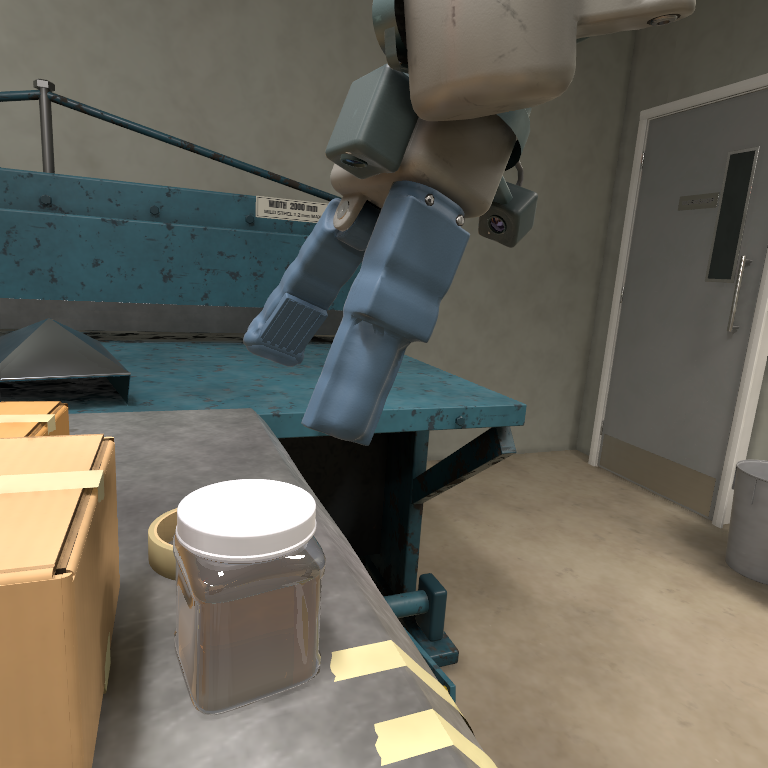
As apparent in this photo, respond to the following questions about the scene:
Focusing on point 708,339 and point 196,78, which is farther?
point 708,339

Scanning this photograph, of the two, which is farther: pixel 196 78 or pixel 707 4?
pixel 707 4

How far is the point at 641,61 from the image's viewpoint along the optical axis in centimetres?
315.9

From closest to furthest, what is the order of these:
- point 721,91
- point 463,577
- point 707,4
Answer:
point 463,577 < point 721,91 < point 707,4

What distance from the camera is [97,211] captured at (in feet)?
5.597

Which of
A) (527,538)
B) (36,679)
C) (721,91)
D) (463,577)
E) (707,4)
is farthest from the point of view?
(707,4)

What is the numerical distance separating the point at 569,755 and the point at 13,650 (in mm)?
1476

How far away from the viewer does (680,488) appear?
284.2 centimetres

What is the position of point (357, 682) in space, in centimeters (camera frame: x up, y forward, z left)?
(-17.1, 31.4, 1.5)

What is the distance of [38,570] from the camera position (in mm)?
201

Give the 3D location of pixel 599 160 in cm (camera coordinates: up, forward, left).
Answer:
(133.9, 328.8, -129.1)

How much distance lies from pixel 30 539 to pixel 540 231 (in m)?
3.346

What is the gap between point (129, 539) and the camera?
1.491 feet

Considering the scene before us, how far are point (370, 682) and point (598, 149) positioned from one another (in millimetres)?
3583

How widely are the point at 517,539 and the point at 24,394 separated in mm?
1952

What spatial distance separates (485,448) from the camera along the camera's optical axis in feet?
4.305

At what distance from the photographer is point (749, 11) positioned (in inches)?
101.54

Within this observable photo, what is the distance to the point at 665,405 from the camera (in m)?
2.921

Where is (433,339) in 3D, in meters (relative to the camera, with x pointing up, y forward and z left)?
(0.254, 3.133, -0.283)

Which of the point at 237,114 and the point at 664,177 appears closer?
the point at 237,114

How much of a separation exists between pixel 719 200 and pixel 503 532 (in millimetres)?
1879

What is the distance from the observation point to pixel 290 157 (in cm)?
263.9

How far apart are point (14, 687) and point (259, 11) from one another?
290.4 cm
